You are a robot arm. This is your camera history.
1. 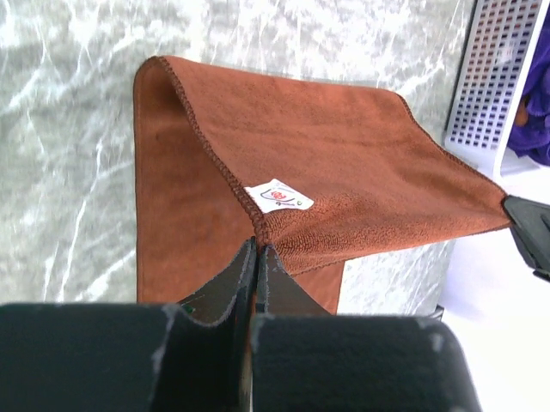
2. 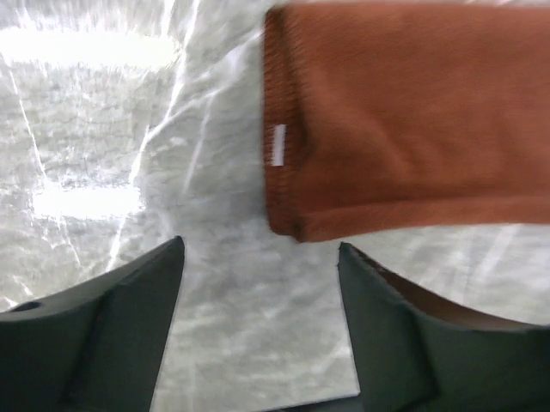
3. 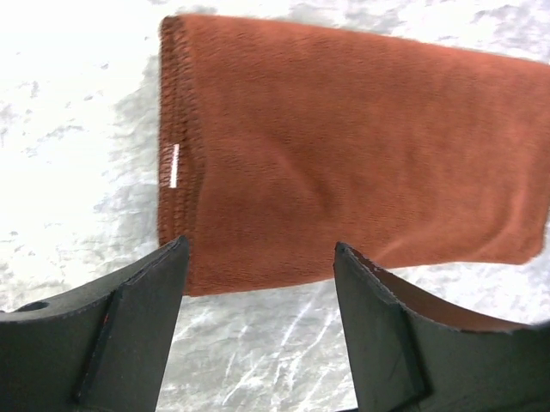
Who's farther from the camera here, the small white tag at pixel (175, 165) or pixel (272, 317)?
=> Pixel (272, 317)
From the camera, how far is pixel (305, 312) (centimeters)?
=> 25.6cm
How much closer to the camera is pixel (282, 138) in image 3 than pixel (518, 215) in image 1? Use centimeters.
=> 12.2cm
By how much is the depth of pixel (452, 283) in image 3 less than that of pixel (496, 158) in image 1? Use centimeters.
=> 17.1cm
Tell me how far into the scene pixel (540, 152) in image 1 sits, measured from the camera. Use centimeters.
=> 56.4cm
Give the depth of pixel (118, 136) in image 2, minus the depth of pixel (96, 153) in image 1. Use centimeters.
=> -6.6cm
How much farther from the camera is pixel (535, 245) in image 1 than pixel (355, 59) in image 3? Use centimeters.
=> 11.9cm
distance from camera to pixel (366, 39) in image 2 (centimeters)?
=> 19.2cm
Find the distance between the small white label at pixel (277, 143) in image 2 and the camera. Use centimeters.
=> 20.1cm
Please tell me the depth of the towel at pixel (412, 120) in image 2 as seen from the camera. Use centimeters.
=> 21.5cm
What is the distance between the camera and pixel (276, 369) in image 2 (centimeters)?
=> 26.3cm
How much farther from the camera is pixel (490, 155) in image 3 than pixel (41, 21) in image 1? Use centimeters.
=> 4.2cm
